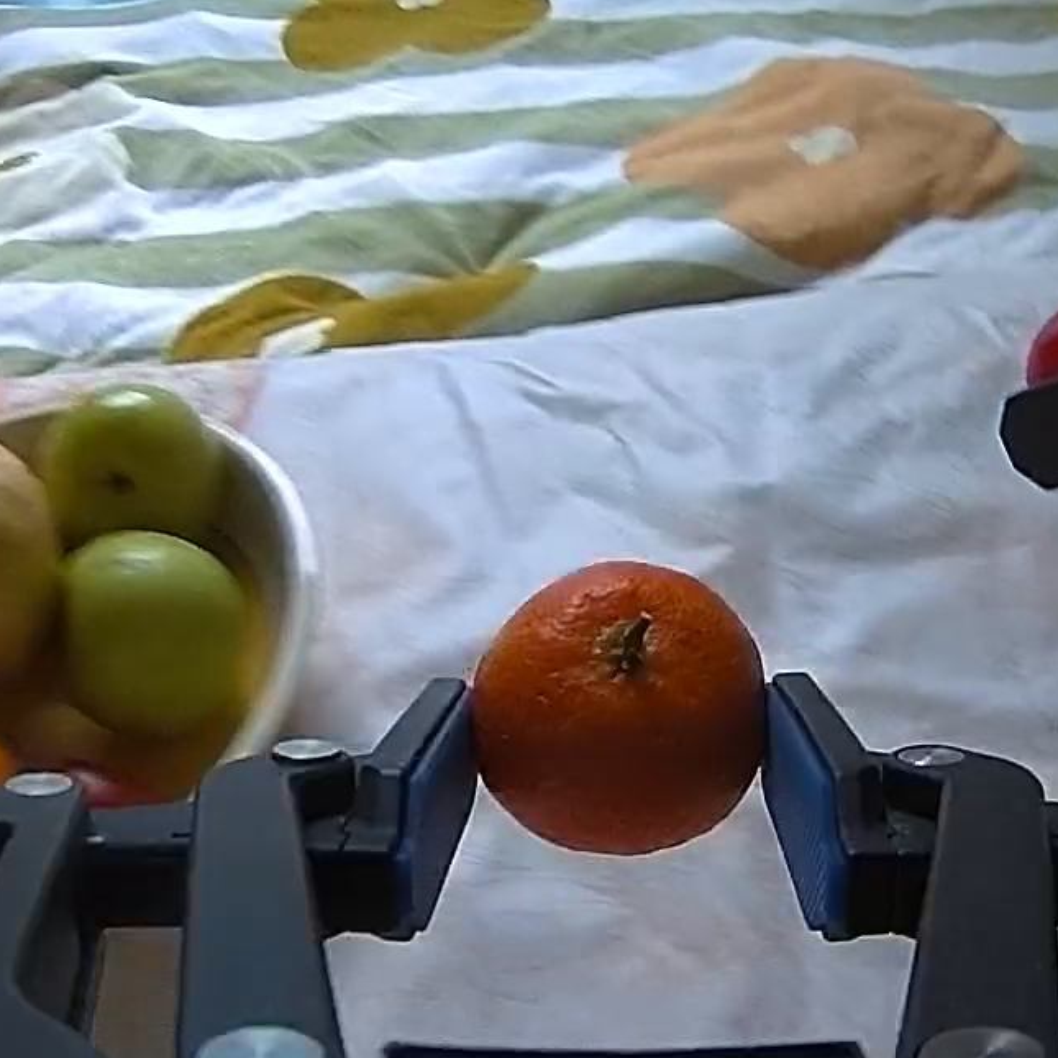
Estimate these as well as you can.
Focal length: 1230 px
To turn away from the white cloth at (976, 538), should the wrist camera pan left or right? left
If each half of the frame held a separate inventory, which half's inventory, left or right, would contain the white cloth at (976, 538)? right
